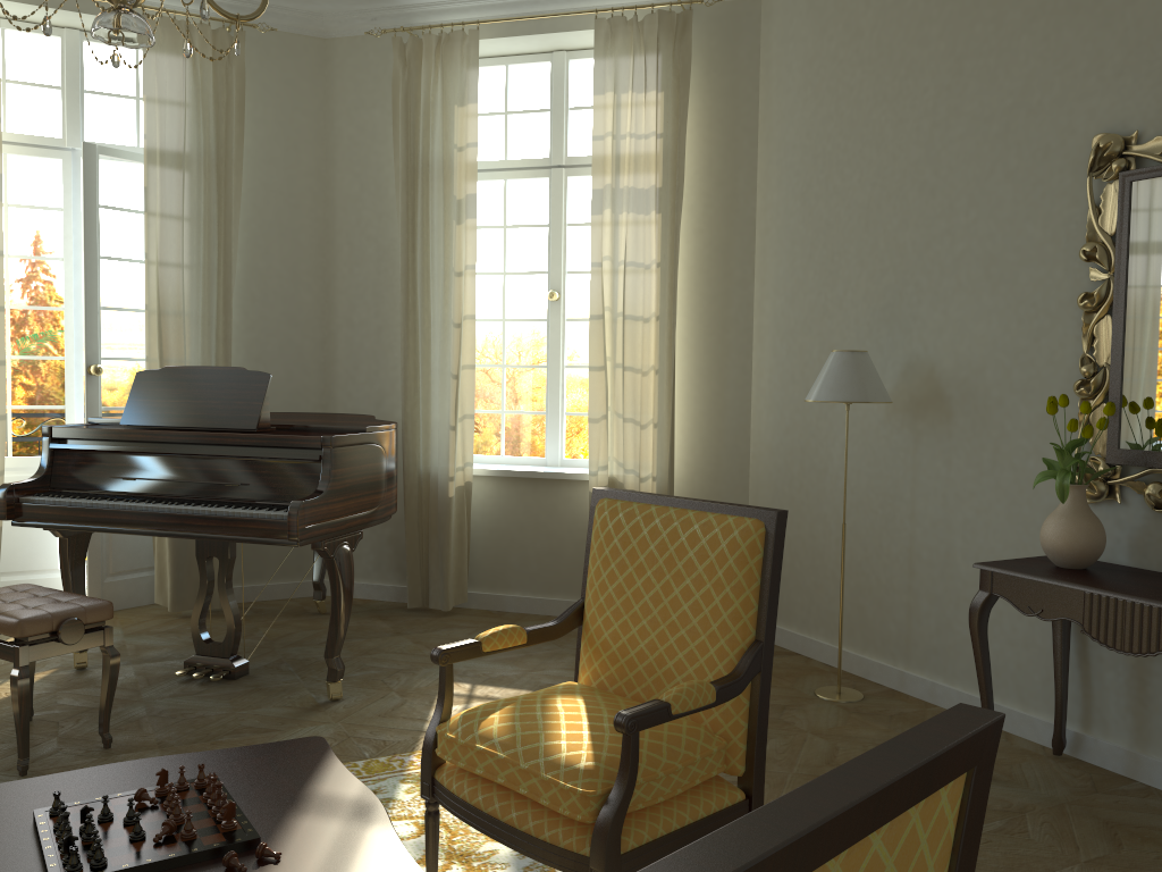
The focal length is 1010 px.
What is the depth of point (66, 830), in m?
1.89
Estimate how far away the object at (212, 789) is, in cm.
208.9
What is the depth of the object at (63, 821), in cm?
193.7
